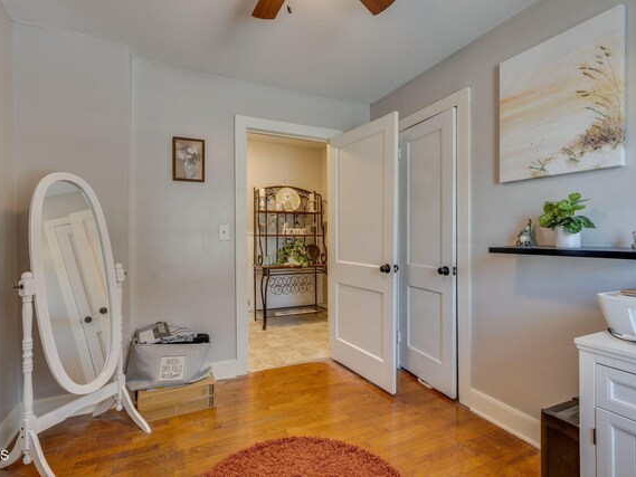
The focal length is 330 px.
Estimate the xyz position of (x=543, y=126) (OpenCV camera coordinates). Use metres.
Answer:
(1.14, -0.57, 1.69)

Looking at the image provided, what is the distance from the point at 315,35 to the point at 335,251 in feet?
5.33

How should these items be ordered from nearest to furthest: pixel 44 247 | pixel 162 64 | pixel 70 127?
pixel 44 247 < pixel 70 127 < pixel 162 64

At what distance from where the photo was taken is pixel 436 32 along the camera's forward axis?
1980mm

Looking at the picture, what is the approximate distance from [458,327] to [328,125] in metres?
1.94

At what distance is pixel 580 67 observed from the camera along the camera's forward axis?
1552mm

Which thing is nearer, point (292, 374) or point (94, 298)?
point (94, 298)

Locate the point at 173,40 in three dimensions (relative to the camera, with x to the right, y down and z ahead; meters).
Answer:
(-0.91, -1.24, 2.02)

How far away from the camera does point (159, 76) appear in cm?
230

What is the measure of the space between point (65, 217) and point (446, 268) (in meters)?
2.29

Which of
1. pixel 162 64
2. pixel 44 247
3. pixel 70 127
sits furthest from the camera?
pixel 162 64

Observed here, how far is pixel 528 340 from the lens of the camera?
1.79 metres

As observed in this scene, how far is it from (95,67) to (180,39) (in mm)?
568

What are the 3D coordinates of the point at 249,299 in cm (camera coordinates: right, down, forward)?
(-96, 86, 453)

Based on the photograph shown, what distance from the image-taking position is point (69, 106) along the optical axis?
195cm

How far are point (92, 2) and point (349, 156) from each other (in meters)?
1.85

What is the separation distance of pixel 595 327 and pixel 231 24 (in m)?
2.42

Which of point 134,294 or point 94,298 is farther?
point 134,294

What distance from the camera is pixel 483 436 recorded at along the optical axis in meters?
1.83

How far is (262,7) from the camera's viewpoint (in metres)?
1.46

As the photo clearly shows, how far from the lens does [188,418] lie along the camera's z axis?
198 centimetres

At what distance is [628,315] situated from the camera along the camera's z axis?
112 centimetres
